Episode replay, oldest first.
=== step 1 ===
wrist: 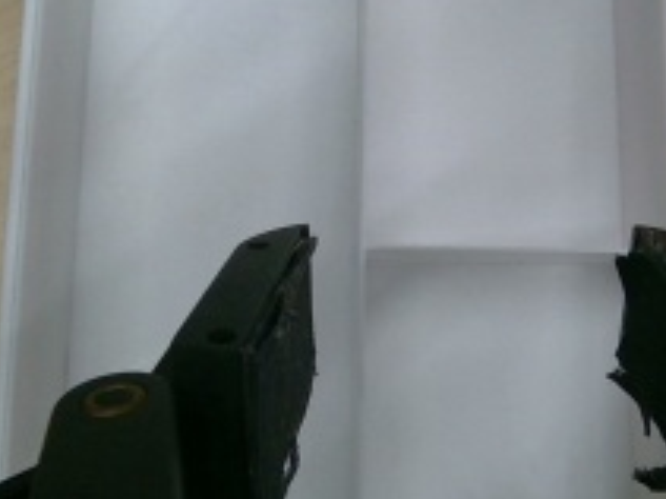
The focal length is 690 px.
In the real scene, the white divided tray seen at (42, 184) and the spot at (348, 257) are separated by 3.0 in, point to point.
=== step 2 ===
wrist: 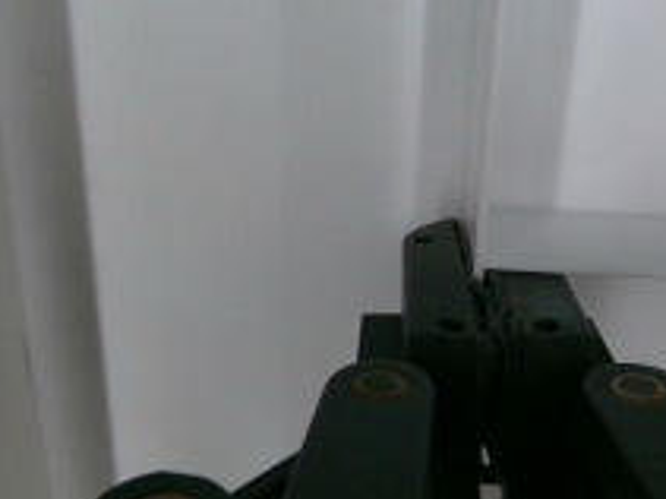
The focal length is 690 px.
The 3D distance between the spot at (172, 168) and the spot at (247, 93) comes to 1.0 in.
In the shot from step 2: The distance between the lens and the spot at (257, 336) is 6.6 in.
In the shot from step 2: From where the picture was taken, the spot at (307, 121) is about 5.7 in away.
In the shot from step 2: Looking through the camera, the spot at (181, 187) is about 6.1 in away.
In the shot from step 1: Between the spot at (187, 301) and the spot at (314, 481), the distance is 2.2 in.
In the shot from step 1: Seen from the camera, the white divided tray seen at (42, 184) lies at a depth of 6.6 in.
